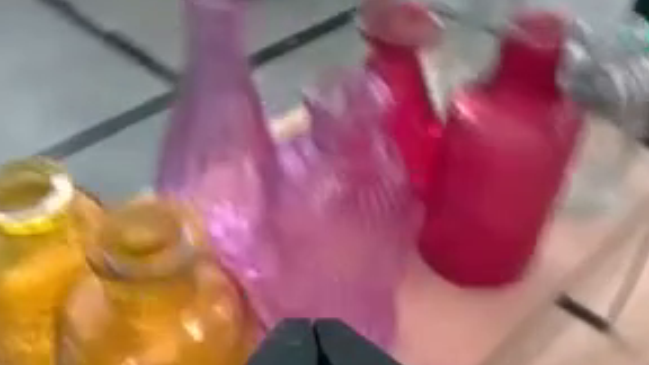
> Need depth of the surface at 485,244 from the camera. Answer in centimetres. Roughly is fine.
34 cm
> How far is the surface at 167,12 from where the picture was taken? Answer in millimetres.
2727 mm
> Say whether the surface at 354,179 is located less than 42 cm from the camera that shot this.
yes
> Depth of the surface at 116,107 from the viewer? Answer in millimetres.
2218 mm
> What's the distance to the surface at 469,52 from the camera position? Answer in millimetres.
446 mm
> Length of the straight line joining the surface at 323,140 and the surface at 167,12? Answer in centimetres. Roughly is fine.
261 cm
